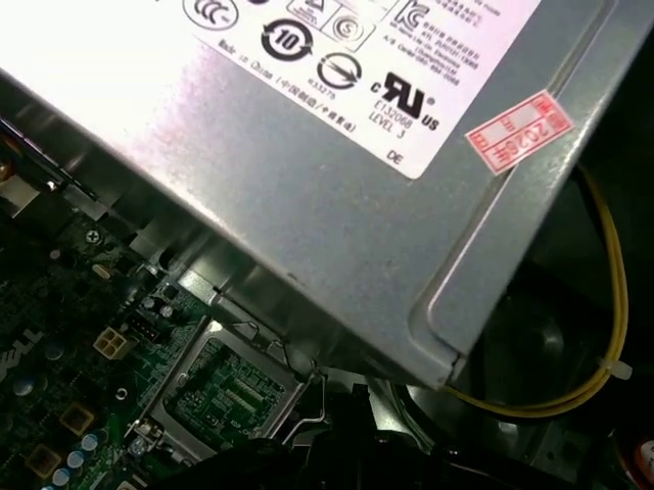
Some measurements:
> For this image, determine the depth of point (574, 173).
5.0 inches
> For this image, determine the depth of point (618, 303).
4.8 inches
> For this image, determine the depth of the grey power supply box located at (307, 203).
1.9 inches
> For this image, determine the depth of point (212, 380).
6.9 inches
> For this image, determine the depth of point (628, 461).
5.4 inches
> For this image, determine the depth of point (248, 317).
7.3 inches
